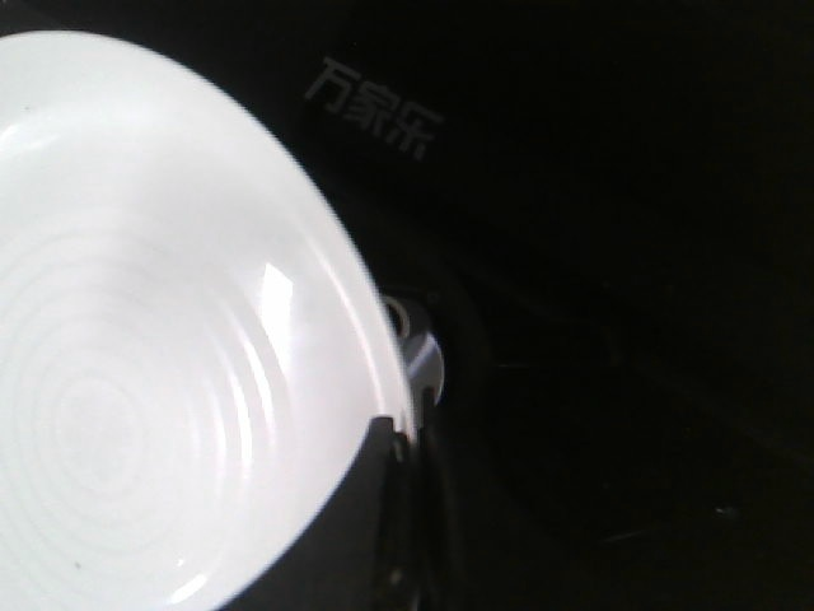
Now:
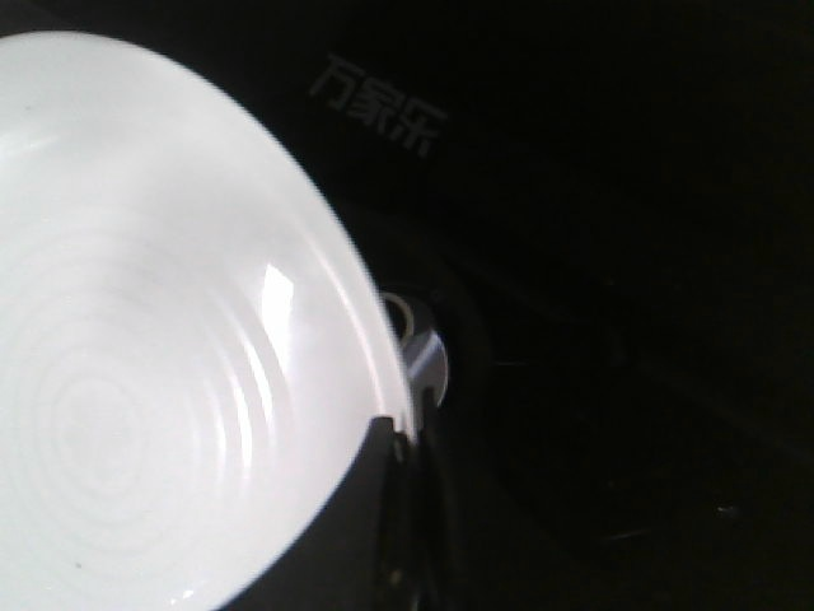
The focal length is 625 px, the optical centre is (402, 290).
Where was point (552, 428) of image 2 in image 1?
[549, 430]
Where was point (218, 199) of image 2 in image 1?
[212, 202]
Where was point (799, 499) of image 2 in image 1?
[797, 500]
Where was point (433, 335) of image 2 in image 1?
[428, 337]
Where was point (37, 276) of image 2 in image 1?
[33, 280]
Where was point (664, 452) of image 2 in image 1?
[662, 453]
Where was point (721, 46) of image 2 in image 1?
[716, 47]
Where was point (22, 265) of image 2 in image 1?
[18, 269]
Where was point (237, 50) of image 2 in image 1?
[234, 54]
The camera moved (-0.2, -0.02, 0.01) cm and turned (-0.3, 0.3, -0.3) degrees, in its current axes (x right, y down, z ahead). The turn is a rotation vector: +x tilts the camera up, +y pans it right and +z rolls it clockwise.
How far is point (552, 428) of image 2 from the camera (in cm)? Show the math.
Match in image 1: (549, 430)
Lens distortion: small
Corrected for the turn = (549, 430) rotated by (0.3, -0.3, 0.3) degrees = (545, 427)
Disparity in x = 545 - 552 = -7 px, too small to triangulate
Depth by eye ≈ 17.6 cm
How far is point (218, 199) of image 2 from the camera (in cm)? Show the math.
Match in image 1: (212, 202)
Lens distortion: small
Corrected for the turn = (212, 202) rotated by (0.3, -0.3, 0.3) degrees = (209, 198)
Disparity in x = 209 - 218 = -9 px, too small to triangulate
Depth by eye ≈ 13.0 cm
